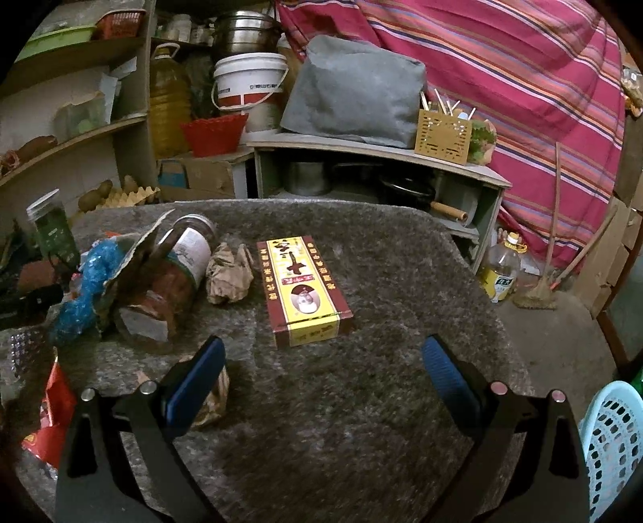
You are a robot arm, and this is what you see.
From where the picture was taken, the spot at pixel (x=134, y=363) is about 14.4cm away.
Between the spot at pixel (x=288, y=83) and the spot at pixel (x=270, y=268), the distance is 93.0cm.
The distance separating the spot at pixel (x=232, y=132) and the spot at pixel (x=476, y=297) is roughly 77.2cm.
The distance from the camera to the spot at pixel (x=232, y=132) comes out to 66.5cm.
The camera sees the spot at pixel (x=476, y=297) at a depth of 21.3cm.
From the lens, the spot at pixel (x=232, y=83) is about 68.9cm away.
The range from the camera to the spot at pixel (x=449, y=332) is 17.9cm.
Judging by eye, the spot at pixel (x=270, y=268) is 21.7cm from the camera.
